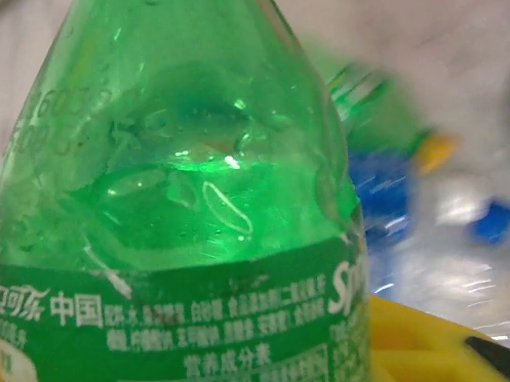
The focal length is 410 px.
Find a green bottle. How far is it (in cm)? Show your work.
Position in the image: (381, 121)
Endpoints: (345, 130), (394, 80)
Span in the image = √((394 − 345)² + (130 − 80)²) = 70 px
True span ≈ 5.2 cm
Depth = focal length × true span ÷ span in the image = 410 × 5.2 ÷ 70 = 30.5 cm
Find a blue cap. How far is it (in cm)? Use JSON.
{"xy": [493, 228], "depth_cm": 25.6}
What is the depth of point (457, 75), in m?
0.342
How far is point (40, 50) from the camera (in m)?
0.491
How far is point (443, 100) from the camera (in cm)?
33.6
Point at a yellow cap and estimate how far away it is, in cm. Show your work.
Position in the image: (438, 146)
Endpoints: (423, 140), (444, 161)
Span in the image = √((444 − 423)² + (161 − 140)²) = 30 px
True span ≈ 2.0 cm
Depth = focal length × true span ÷ span in the image = 410 × 2.0 ÷ 30 = 27.3 cm
